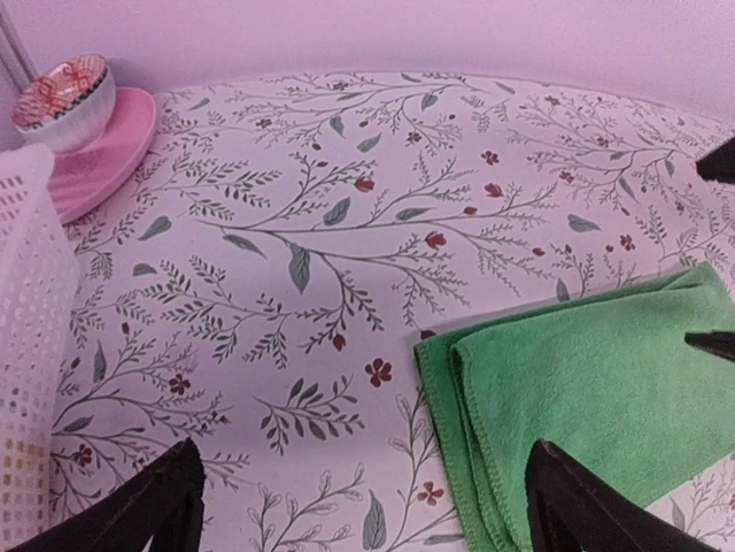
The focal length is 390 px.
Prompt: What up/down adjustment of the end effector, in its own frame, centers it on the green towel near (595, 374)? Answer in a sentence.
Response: For the arm to point straight at the green towel near (595, 374), its up/down shift in the tool frame is 6.4 centimetres down.

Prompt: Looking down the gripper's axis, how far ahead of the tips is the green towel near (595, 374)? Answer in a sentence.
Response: The remaining forward travel before the fingers are even with the green towel near (595, 374) is 10.2 centimetres.

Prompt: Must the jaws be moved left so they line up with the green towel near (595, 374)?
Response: No

